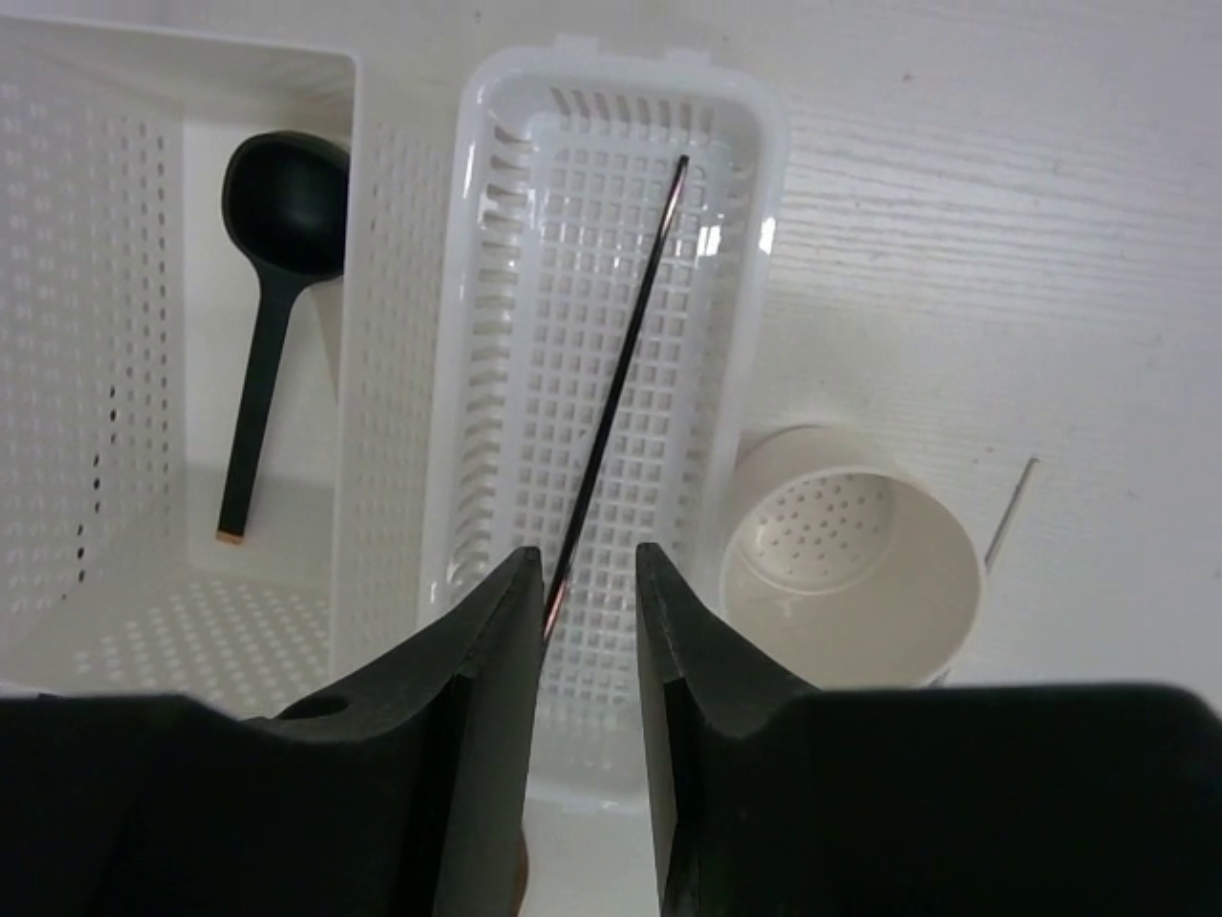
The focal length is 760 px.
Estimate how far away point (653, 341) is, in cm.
28.9
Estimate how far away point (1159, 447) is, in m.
0.280
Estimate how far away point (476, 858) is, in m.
0.085
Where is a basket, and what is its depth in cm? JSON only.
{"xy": [575, 132], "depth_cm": 27.5}
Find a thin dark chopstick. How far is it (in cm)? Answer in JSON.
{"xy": [558, 591], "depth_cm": 31.3}
